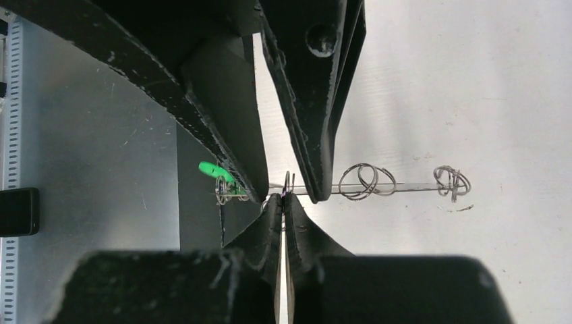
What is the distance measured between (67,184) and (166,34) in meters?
0.52

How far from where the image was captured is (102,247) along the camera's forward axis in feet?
1.46

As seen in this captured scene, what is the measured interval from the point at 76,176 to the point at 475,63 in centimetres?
59.0

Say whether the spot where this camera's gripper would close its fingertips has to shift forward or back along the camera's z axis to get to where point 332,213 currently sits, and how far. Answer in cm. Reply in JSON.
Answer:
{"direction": "forward", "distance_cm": 19.9}

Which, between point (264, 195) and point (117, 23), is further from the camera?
point (264, 195)

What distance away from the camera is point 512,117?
0.997ft

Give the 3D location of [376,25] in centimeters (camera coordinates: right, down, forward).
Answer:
(11.0, -17.0, 35.3)

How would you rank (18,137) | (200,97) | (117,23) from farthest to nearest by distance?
(18,137)
(200,97)
(117,23)

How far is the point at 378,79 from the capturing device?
1.139ft

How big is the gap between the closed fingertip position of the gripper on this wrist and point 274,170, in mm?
227

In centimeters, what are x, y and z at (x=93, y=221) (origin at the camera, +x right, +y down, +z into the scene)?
(-30.5, 9.0, 45.5)

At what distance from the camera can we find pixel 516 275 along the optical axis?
28.9 cm

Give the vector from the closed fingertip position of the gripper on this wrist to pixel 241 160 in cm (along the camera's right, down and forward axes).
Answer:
(-1.7, -1.9, -3.1)

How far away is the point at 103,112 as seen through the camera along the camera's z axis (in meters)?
0.47

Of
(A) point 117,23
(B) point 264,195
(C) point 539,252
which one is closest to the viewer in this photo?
(A) point 117,23

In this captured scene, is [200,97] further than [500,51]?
No

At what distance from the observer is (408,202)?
32.6 cm

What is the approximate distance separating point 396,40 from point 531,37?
0.14 m

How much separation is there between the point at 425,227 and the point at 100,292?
34.0 centimetres

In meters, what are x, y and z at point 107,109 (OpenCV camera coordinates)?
(-0.289, -0.089, 0.466)

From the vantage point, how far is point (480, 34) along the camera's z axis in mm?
320

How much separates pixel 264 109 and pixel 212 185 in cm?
12.8

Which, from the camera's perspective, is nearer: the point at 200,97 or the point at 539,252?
the point at 200,97

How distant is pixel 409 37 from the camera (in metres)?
0.34

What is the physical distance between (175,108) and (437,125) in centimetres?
30.9

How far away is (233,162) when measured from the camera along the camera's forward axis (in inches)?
4.48

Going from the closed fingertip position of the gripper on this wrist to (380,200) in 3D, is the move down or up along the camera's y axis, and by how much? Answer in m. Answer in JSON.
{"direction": "down", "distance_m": 0.024}
